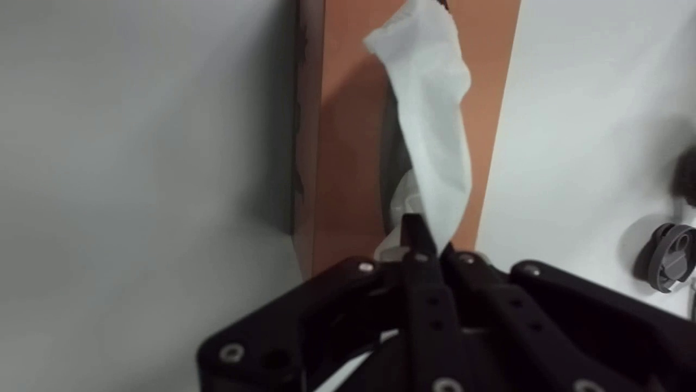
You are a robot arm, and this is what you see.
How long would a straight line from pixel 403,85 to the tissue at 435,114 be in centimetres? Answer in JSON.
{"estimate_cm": 1.6}

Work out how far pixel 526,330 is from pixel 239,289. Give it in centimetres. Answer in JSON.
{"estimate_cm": 32.5}

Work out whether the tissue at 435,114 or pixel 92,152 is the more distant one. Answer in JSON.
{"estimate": "pixel 92,152"}

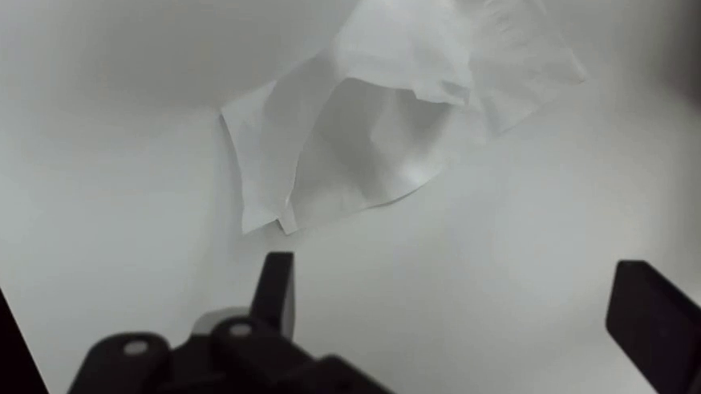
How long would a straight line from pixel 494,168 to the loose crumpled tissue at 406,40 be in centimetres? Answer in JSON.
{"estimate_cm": 9.5}

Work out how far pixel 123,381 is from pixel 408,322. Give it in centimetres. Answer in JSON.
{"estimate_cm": 33.6}

